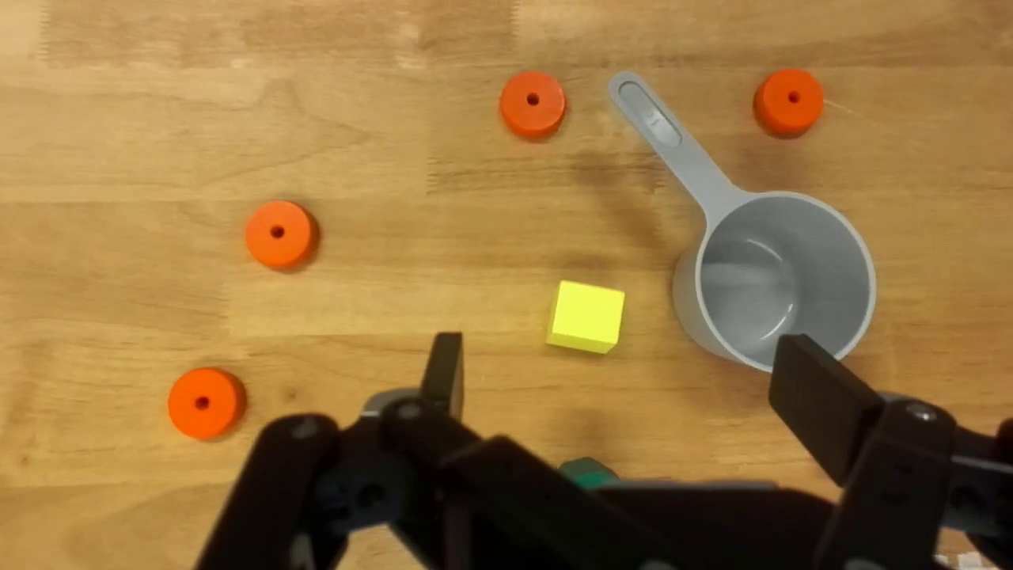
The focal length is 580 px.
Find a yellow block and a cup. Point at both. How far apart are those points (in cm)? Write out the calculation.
Yellow block: at (586, 317), depth ~ 29.5 cm
Cup: at (692, 317), depth ~ 28.6 cm
Gap across the image ~ 5.1 cm
Depth gap = 29.5 - 28.6 = 0.9 cm
Straight-line distance = sqrt(gap across the image**2 + depth gap**2) = sqrt(5.1**2 + 0.9**2) = 5.2 cm
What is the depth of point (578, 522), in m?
0.078
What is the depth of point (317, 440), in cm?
10.4
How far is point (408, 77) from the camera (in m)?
0.335
